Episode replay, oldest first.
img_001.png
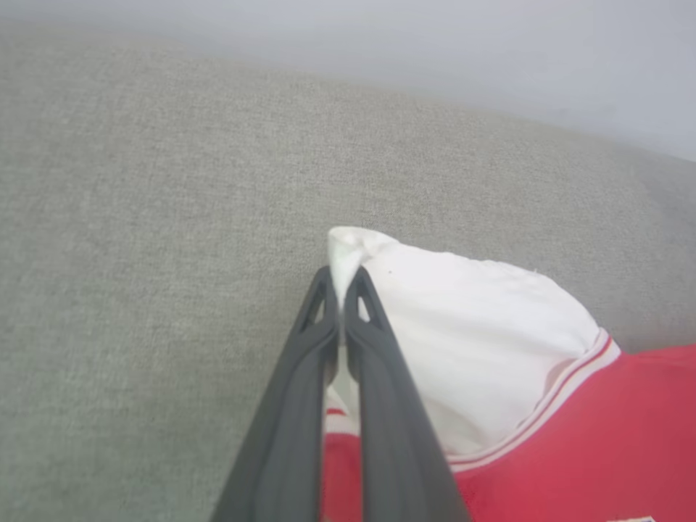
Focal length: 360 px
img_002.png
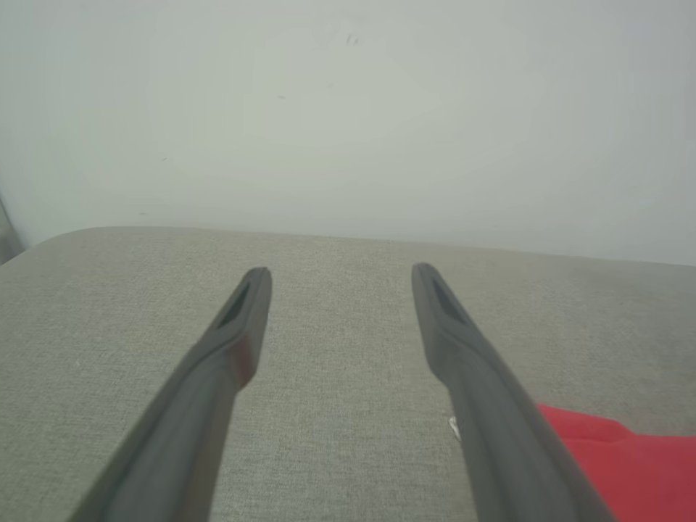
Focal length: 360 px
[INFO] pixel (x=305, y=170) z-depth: 64.8cm
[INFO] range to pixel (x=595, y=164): 62.8cm
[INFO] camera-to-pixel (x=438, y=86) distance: 56.9cm
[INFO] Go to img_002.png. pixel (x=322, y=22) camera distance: 52.8cm
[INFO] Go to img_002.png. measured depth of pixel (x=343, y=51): 54.7cm
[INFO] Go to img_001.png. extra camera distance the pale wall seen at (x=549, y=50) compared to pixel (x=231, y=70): 16.5cm
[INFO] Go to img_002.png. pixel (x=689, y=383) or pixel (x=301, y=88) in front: pixel (x=689, y=383)
